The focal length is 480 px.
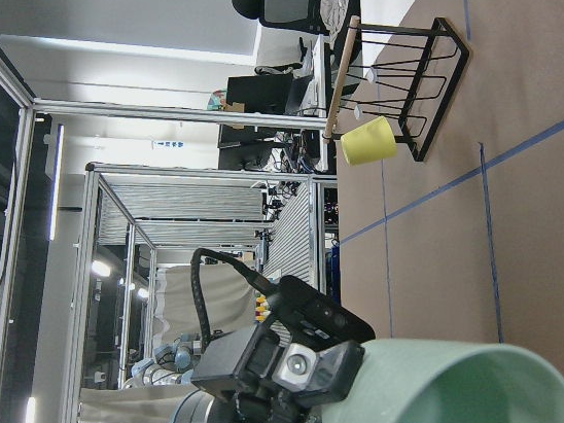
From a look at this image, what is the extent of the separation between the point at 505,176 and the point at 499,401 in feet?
1.559

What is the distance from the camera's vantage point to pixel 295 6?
3.335m

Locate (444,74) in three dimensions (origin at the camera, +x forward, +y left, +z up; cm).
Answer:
(80.1, -27.8, 23.5)

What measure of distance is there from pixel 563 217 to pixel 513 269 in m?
0.114

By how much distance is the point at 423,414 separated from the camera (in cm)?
25.5

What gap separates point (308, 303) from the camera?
13.93 inches

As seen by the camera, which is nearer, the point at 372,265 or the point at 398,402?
the point at 398,402

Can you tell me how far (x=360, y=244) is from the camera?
49.22 inches

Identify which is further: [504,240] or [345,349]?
[504,240]

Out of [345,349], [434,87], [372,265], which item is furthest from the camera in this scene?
[372,265]

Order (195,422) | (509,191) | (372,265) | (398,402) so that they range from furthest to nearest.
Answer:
(372,265), (509,191), (195,422), (398,402)

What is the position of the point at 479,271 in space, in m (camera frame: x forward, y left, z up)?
(0.693, -0.290, -0.088)

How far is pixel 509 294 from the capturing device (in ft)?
2.038

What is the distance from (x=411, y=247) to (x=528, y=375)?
74.6cm

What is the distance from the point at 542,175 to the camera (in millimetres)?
559

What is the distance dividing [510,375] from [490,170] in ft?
1.697

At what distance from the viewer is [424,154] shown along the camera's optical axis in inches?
34.40

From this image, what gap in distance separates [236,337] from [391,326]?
808mm

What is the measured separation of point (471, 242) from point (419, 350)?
21.60 inches

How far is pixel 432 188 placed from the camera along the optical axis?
841mm

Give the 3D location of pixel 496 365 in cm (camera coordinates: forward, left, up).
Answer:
(20.8, -9.5, -6.8)

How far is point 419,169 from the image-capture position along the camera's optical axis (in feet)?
2.940

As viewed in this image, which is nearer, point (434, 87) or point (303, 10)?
point (434, 87)
